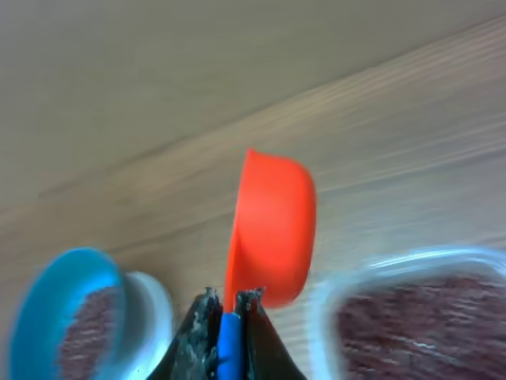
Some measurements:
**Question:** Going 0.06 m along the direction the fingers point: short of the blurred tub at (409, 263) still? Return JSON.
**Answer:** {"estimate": true}

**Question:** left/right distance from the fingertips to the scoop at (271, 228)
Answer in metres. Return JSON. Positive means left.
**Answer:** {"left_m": -0.011}

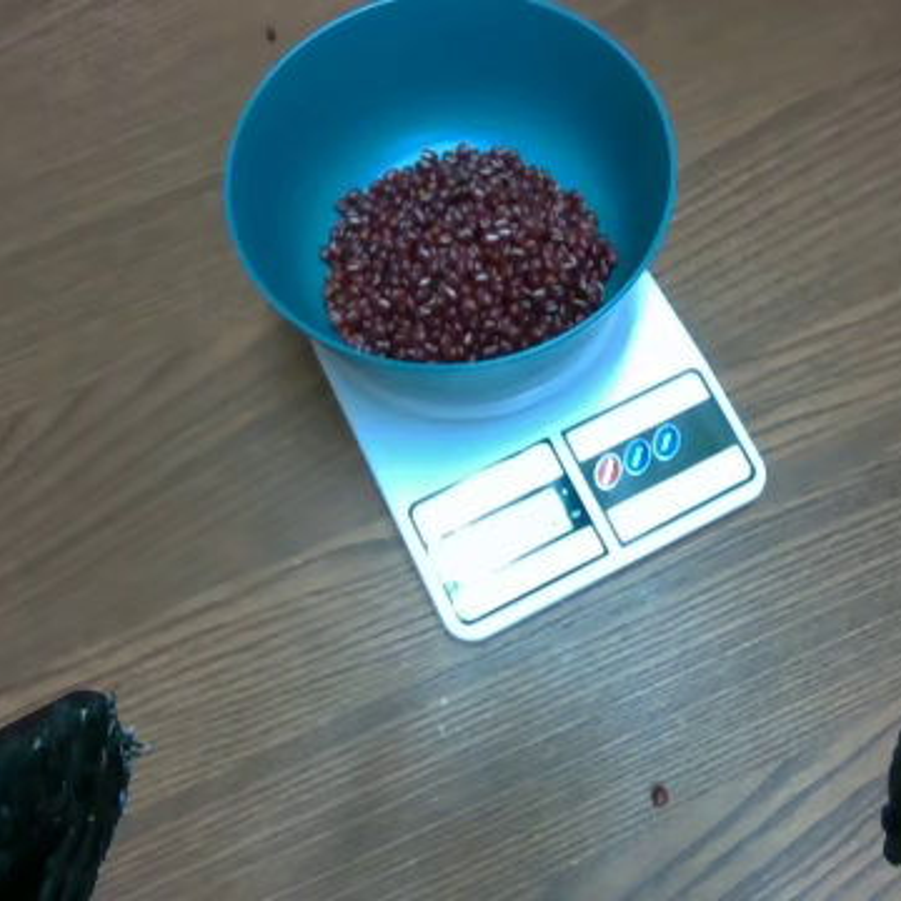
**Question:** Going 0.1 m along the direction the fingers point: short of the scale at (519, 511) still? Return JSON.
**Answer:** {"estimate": true}

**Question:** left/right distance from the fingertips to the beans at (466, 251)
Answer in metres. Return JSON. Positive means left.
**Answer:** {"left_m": 0.023}

